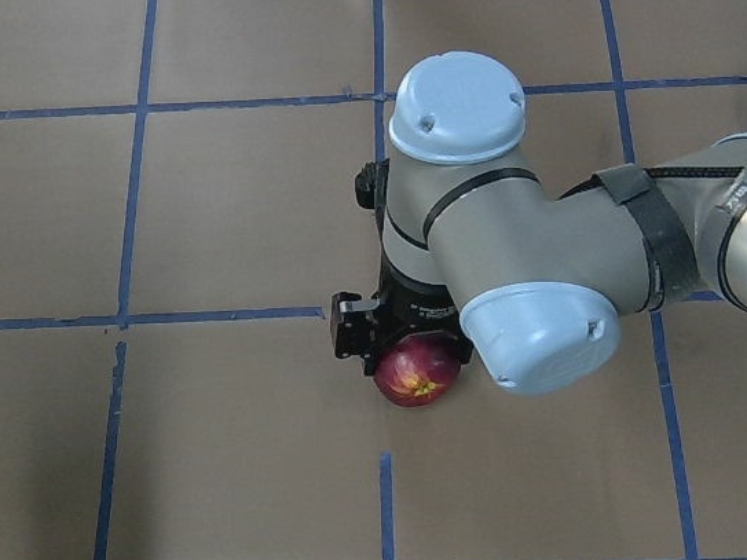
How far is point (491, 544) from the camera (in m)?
0.792
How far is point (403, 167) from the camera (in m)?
0.571
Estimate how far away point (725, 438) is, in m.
0.822
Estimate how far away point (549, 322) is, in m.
0.493
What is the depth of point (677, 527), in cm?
79.3
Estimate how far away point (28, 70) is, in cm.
102.9
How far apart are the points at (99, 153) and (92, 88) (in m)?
0.078
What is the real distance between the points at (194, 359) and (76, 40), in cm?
40.9
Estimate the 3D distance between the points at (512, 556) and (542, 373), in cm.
31.4
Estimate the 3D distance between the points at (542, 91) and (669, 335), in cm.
28.7
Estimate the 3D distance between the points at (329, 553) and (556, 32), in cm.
58.2
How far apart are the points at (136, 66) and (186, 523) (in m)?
0.495
